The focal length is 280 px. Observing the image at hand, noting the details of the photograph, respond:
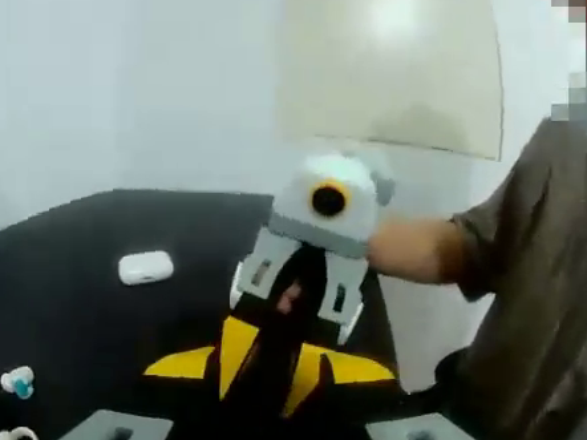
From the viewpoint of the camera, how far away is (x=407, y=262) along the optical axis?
0.313m

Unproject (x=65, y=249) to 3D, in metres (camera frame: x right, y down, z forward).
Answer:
(-0.318, 0.041, 0.298)

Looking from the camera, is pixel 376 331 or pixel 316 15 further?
pixel 316 15

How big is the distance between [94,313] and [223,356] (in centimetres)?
14.3

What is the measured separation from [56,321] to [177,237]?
0.220 m

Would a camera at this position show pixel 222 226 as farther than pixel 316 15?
No

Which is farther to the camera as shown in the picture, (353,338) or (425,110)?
(425,110)

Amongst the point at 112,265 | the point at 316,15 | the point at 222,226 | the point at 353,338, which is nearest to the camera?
the point at 353,338

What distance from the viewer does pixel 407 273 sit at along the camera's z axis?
317 millimetres

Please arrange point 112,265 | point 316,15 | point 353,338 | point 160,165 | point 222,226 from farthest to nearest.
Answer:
point 160,165 > point 316,15 > point 222,226 > point 112,265 > point 353,338

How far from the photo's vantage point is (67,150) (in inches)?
20.79

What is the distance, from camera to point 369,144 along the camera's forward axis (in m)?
0.644

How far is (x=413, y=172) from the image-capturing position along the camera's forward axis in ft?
2.150

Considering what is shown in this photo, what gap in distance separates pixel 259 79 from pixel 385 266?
52.4 centimetres

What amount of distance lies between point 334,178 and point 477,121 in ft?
2.163

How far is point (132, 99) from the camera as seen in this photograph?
63.7 cm

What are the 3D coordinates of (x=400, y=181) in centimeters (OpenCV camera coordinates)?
(26.8, -9.6, 66.5)

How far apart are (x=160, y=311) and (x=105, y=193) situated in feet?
2.051

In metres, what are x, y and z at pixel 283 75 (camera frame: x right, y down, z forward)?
(-0.018, -0.342, 0.604)

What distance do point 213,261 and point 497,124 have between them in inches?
30.48

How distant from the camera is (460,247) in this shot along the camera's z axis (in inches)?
12.38

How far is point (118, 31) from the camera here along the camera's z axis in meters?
0.569

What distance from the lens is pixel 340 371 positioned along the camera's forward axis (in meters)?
0.085
